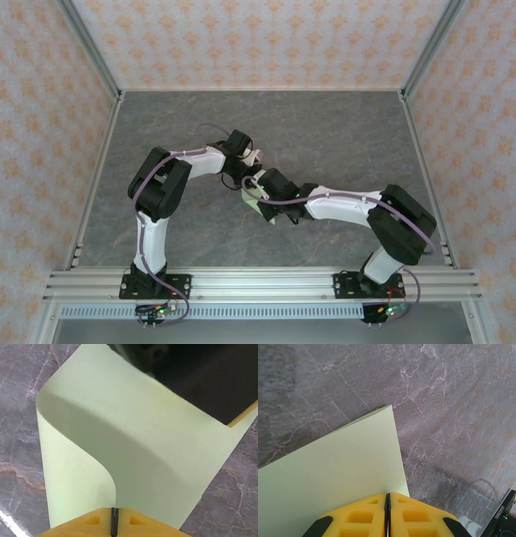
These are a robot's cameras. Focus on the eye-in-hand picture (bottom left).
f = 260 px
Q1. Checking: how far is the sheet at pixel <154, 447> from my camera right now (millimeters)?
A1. 133 millimeters from the camera.

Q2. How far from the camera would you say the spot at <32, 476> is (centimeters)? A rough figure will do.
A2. The spot at <32, 476> sits about 13 centimeters away.

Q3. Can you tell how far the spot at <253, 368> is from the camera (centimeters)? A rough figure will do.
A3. Close to 8 centimeters.

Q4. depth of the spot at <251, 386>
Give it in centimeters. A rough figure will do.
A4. That's 9 centimeters.

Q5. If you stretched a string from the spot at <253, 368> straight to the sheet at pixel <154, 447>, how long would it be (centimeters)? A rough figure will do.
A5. Just about 6 centimeters.

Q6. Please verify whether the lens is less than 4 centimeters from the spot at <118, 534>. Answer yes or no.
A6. no

